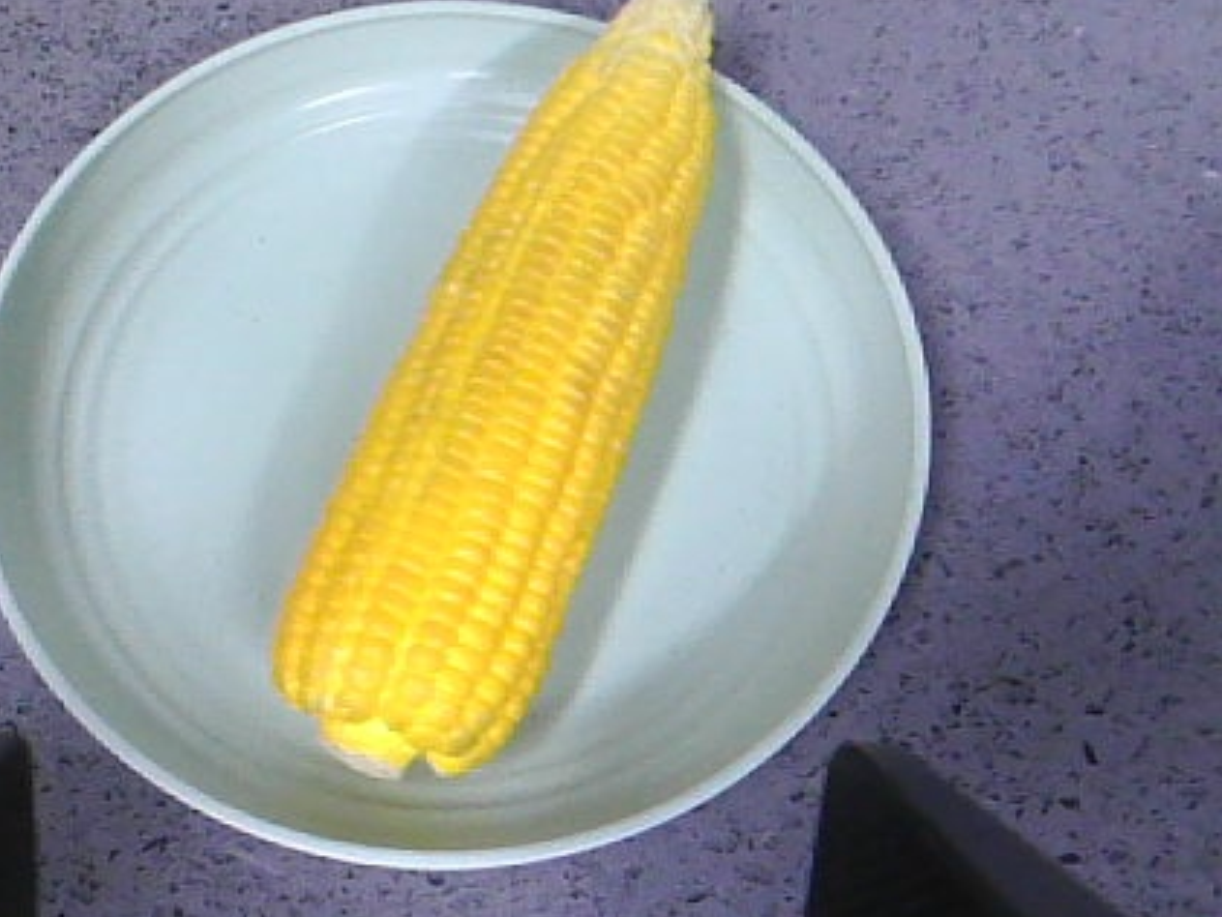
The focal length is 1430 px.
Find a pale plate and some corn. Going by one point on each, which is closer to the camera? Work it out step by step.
Pale plate: pixel (207, 300), depth ≈ 32.4 cm
Corn: pixel (445, 561), depth ≈ 25.6 cm
Comparison: 25.6 < 32.4
Closer: corn
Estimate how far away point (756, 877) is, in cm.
28.4
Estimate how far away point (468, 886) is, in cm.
28.3
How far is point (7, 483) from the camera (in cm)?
29.2
